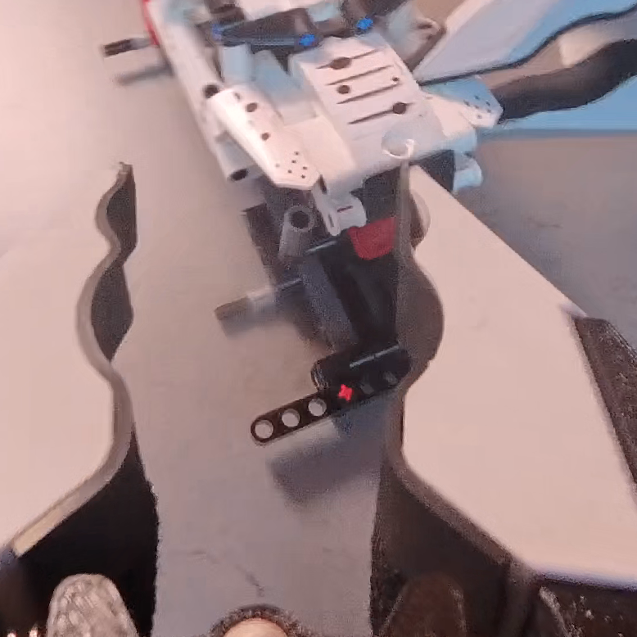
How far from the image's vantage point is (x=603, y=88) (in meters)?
0.16

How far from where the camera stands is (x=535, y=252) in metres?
0.23

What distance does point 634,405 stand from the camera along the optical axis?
0.09 meters

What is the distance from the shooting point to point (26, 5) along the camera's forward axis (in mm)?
255
